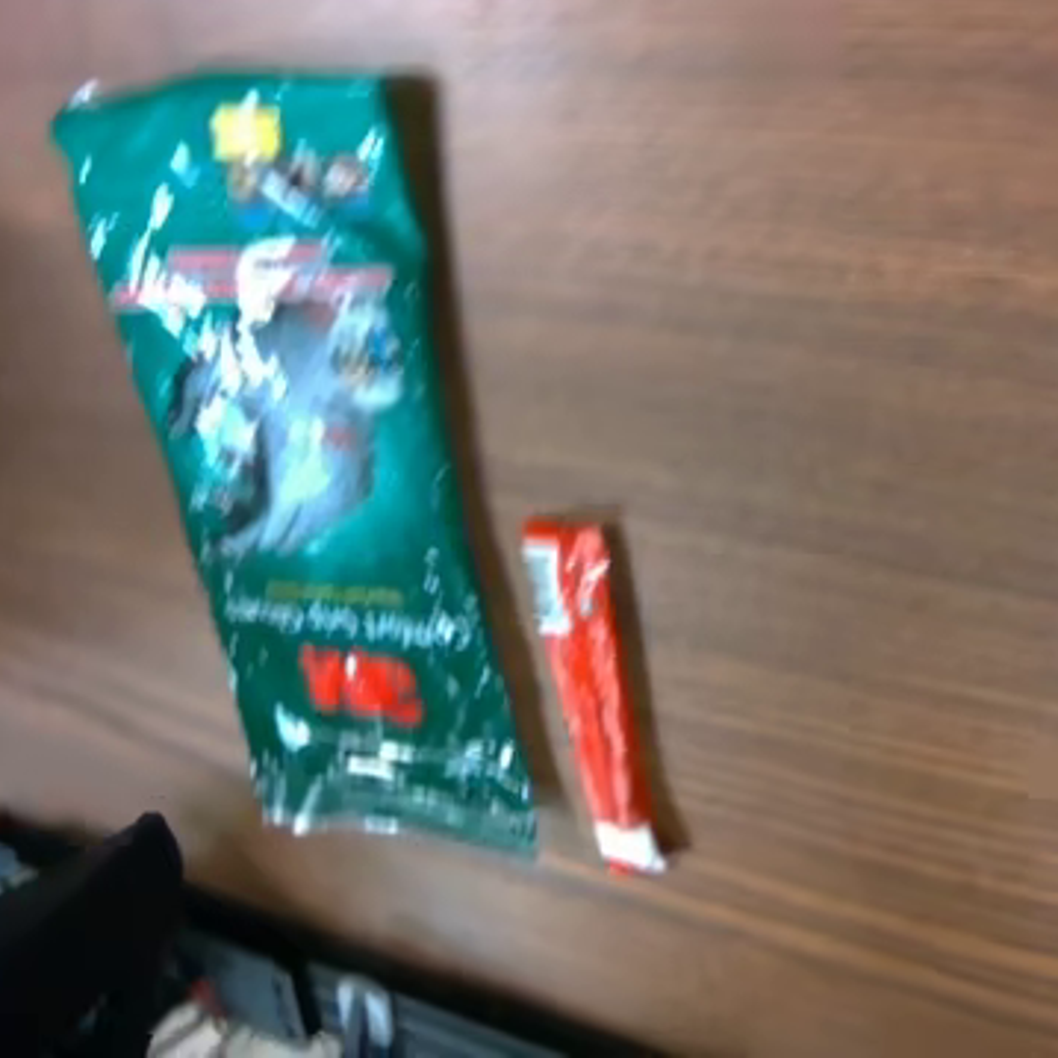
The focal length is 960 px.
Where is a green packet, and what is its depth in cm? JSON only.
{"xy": [243, 184], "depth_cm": 29.6}
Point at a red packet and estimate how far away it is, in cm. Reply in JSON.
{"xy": [564, 546], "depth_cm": 32.5}
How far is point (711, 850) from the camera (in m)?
0.37
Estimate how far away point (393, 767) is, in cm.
39.2
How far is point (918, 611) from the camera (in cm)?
29.4
